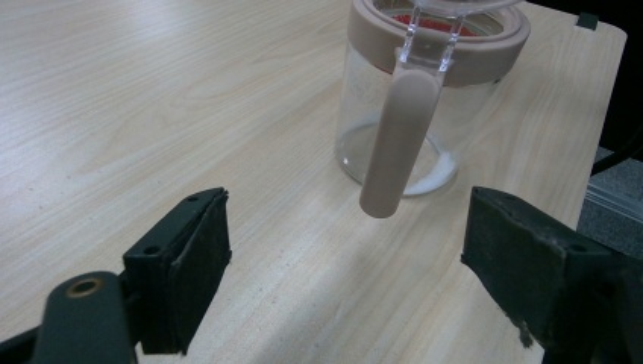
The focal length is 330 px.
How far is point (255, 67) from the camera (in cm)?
27.9
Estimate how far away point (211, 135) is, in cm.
21.8
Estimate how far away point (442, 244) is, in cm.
17.7
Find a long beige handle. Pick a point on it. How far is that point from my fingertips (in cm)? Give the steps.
Where the fingertips would meet: at (349, 204), depth ≈ 11.4 cm
Long beige handle: at (414, 91), depth ≈ 11.4 cm
Ahead = object depth - fingertip depth = 11.4 - 11.4 = 0.0 cm
Right of the fingertips ≈ 2.3 cm
Down from the fingertips ≈ -3.9 cm
Straight-line distance = sqrt(ahead^2 + right^2 + down^2) = sqrt(0.0^2 + 2.3^2 + (-3.9)^2) = 4.5 cm
